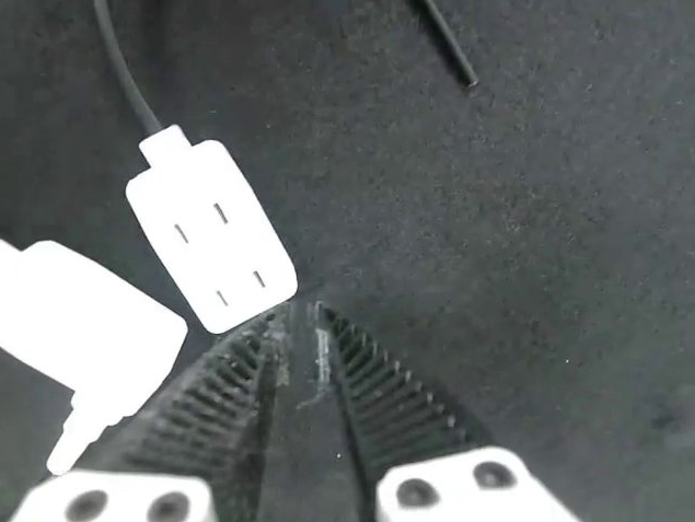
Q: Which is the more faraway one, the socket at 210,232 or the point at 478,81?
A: The point at 478,81
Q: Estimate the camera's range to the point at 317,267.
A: 6 inches
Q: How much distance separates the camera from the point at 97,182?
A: 6 inches
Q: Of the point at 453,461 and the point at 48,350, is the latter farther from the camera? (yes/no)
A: Yes
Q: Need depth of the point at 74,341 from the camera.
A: 5 inches
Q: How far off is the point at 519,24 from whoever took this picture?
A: 6 inches
